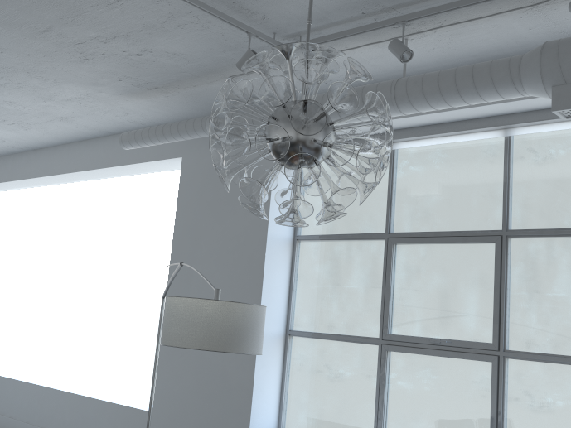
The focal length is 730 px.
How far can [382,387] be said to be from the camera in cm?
533

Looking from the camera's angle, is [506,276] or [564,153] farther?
[564,153]

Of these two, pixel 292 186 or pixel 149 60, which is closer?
pixel 292 186

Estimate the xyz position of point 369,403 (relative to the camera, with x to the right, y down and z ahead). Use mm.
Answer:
(1768, 4032, 16031)

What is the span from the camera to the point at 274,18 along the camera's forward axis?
4413 mm

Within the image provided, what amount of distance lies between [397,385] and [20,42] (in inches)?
511

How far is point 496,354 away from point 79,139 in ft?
16.5

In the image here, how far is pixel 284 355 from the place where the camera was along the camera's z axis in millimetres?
5963

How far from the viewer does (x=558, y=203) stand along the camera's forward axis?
64.6 feet

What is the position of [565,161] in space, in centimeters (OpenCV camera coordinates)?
(750, -142, 2018)

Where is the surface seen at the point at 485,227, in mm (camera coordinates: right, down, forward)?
(5042, 323, 19012)

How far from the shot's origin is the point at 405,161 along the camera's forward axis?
1782 centimetres

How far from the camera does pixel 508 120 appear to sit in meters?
4.94

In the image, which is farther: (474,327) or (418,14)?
(474,327)

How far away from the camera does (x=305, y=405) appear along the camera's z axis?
583 inches

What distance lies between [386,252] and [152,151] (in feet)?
8.96

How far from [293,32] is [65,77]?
2209 mm

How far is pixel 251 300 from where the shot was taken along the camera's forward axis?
586 centimetres

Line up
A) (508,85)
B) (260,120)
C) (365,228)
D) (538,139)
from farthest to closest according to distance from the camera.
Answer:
(538,139), (365,228), (508,85), (260,120)

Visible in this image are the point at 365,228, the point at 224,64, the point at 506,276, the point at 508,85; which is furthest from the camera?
the point at 365,228

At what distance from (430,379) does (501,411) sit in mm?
12381

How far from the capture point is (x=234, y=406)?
578 cm

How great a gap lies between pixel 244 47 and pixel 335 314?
11572 millimetres
